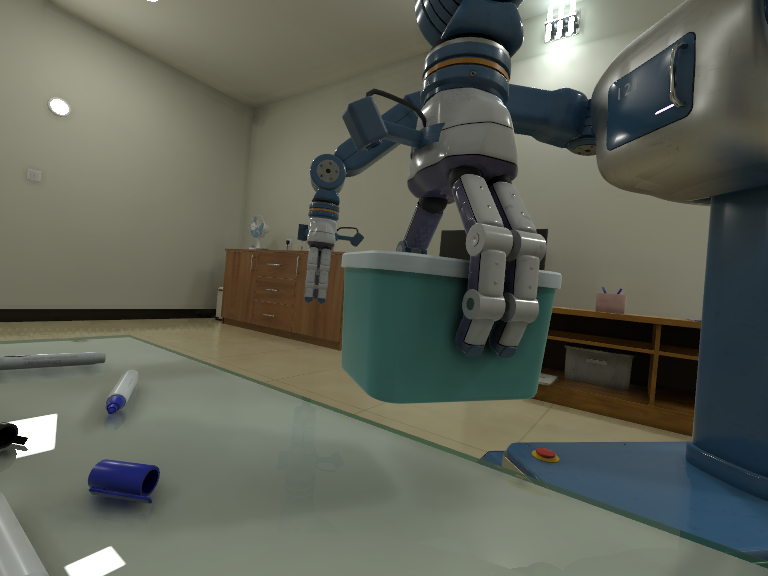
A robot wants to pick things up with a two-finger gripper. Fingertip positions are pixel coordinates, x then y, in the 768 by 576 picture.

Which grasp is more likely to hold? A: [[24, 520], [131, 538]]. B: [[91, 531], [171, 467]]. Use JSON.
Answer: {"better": "B", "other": "misses"}

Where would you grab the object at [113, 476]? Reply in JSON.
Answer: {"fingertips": [[72, 491], [168, 506]]}

